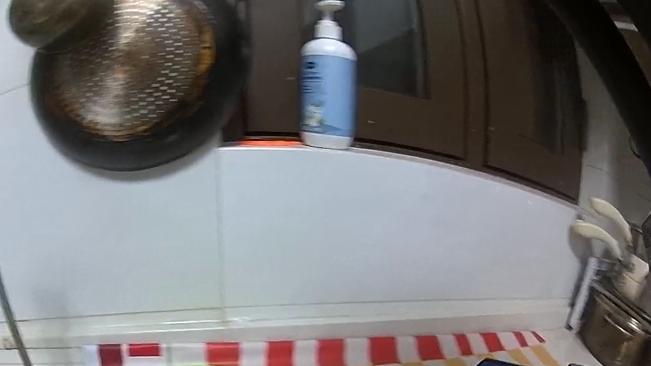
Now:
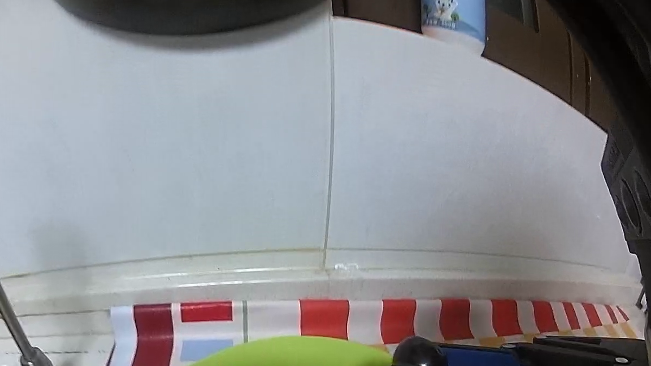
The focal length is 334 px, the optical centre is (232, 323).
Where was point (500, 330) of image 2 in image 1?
[376, 361]
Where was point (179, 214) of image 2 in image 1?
[126, 286]
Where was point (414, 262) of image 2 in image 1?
[293, 313]
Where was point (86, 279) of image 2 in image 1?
[67, 326]
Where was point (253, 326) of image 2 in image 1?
[174, 359]
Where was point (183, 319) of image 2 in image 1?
[129, 354]
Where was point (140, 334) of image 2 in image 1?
[101, 364]
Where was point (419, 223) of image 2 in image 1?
[293, 285]
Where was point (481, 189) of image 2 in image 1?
[345, 254]
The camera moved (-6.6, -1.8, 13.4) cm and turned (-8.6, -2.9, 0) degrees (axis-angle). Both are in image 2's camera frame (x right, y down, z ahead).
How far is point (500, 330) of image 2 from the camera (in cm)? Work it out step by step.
In image 1: (376, 361)
Lens distortion: too large to triangulate
Depth by eye ≈ 25.4 cm
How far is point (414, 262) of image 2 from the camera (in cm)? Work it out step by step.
In image 1: (293, 313)
Lens distortion: too large to triangulate
Depth by eye ≈ 26.2 cm
